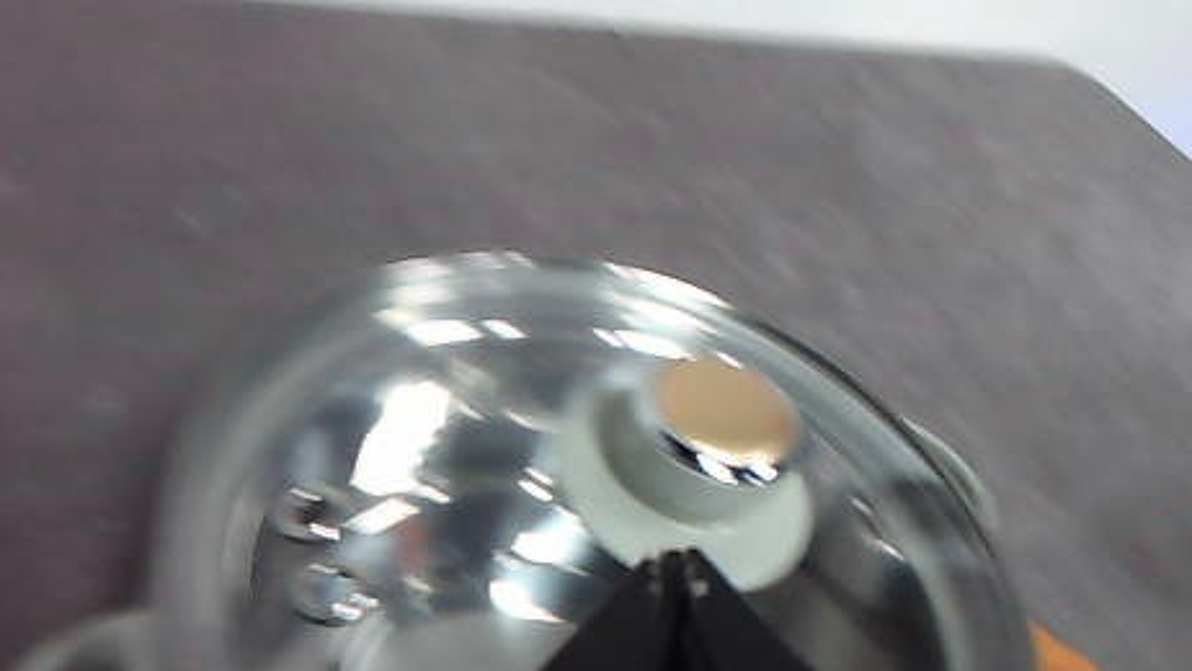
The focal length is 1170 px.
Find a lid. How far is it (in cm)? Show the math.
Pixel: (424, 481)
Opposite edges: (159, 535), (977, 523)
Size in the image = √((977 - 159)² + (535 - 523)²) = 818 px
Physical size ≈ 24.4 cm
Distance from the camera = focal length × physical size / size in the image = 1170 × 24.4 / 818 = 34.9 cm
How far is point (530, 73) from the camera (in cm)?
78.9
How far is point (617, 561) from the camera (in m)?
0.284
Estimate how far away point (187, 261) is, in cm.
54.4
